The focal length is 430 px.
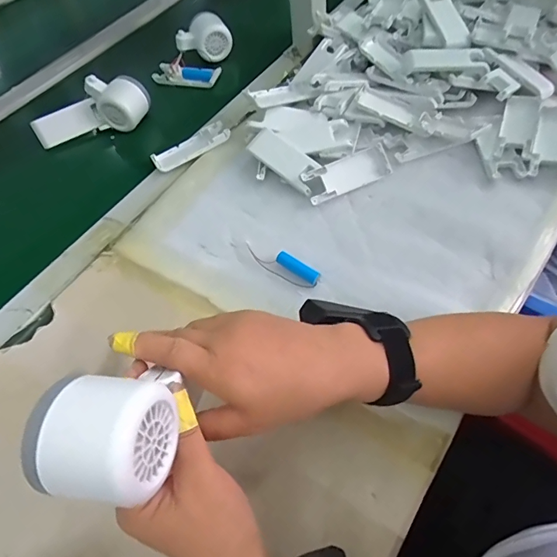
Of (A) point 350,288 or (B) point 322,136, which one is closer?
(A) point 350,288

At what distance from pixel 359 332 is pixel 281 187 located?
0.879 feet

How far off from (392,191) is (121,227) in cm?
32.1

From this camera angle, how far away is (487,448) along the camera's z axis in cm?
51.5

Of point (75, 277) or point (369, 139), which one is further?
point (369, 139)

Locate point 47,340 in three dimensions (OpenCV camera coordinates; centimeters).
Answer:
(-23.6, 6.3, 44.0)

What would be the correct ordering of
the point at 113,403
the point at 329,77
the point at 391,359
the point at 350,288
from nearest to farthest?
the point at 113,403, the point at 391,359, the point at 350,288, the point at 329,77

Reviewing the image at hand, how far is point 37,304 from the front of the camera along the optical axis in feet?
1.52

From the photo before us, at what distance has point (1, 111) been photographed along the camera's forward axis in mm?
654

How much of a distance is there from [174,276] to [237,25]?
97.2cm

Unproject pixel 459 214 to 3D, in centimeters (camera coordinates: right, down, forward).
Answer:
(20.7, -7.3, 49.6)

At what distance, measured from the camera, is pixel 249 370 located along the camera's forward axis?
267 mm

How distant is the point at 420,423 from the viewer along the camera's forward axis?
37.3 centimetres

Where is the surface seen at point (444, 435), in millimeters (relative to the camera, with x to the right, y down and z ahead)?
(139, 131, 362)

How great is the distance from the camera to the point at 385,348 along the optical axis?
29.9 cm

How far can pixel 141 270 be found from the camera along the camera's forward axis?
47.4cm

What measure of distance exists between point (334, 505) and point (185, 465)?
157 millimetres

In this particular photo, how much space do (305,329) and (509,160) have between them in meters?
0.36

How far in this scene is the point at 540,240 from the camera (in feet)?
1.52

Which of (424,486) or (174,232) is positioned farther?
(174,232)

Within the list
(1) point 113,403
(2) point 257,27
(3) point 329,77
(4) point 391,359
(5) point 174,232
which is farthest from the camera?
(2) point 257,27

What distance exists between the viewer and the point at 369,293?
0.44 metres

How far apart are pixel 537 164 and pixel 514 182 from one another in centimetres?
3.5
